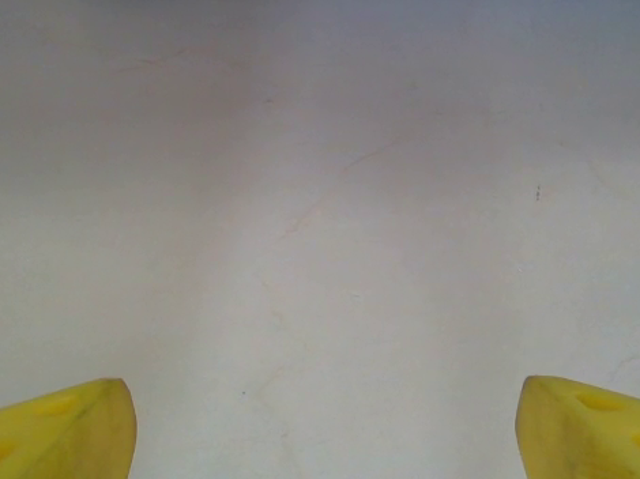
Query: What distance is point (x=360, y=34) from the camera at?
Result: About 0.248 meters.
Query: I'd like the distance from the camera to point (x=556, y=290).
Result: About 0.246 meters.
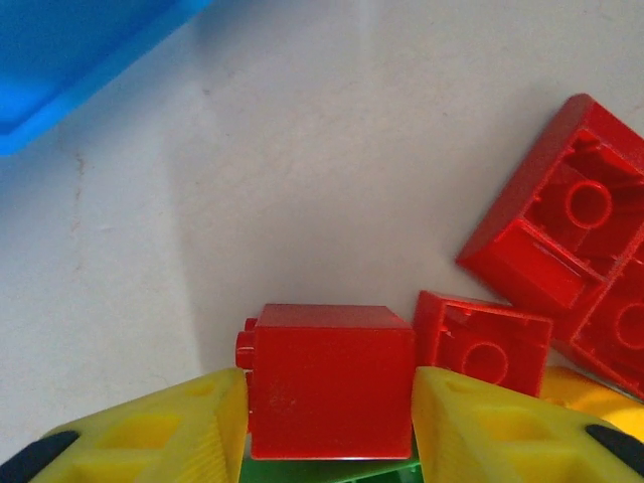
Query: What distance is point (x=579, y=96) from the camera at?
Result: About 0.117 meters.
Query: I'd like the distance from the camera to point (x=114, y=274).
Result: About 0.120 meters.
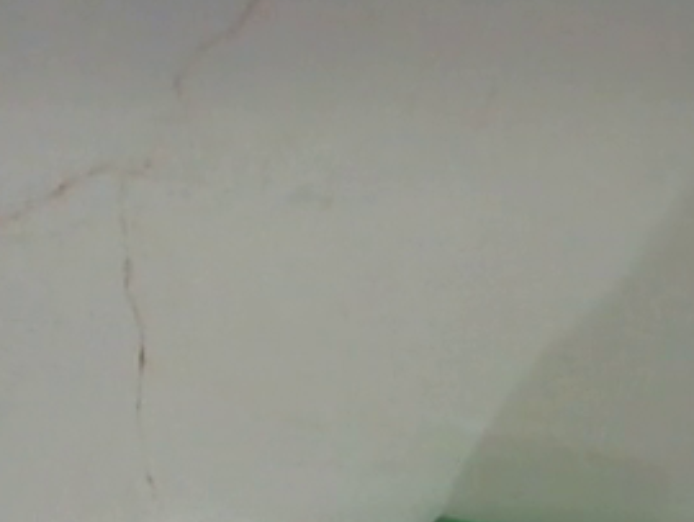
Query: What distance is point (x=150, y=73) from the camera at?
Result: About 0.182 meters.
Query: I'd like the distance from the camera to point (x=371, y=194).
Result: About 0.170 meters.
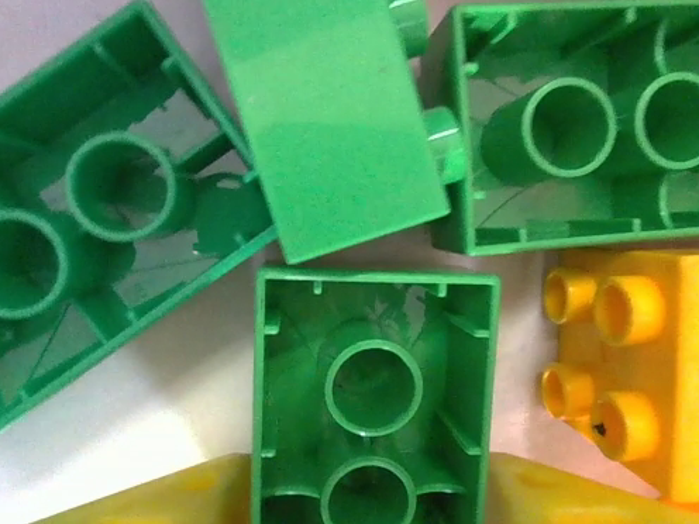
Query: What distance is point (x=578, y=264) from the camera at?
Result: About 0.089 meters.
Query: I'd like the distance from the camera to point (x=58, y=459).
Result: About 0.090 meters.
